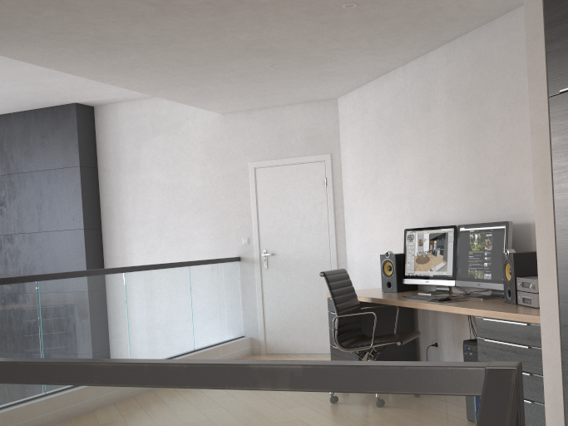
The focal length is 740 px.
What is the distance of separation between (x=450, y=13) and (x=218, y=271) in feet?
12.8

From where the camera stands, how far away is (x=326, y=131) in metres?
7.82

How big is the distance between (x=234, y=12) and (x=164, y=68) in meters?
1.52

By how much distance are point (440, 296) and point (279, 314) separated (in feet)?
9.32

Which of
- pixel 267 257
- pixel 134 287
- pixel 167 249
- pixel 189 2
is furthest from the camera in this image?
pixel 167 249

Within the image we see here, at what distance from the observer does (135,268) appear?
6.55 m

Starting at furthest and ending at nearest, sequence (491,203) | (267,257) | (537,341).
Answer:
(267,257), (491,203), (537,341)

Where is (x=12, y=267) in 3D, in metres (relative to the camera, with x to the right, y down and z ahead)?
(-3.33, 0.68, 9.26)

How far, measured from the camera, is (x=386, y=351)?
20.3ft

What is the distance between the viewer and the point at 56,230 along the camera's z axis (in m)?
8.97

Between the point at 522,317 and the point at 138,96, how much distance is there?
587 centimetres

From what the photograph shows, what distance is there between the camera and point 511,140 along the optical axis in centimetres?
503

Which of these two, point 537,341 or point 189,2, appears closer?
point 537,341

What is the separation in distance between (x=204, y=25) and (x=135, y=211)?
422 centimetres

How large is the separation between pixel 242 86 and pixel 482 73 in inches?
97.6

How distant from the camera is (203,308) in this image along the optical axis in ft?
24.7

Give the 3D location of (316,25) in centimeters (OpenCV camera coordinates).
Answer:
(23, -128, 513)

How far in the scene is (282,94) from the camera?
24.4 feet

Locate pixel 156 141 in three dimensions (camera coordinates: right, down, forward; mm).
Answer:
(-1474, -821, 8745)

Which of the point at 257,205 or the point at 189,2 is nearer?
the point at 189,2

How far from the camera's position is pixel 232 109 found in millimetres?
8108

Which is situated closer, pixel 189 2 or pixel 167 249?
pixel 189 2

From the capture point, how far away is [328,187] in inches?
307
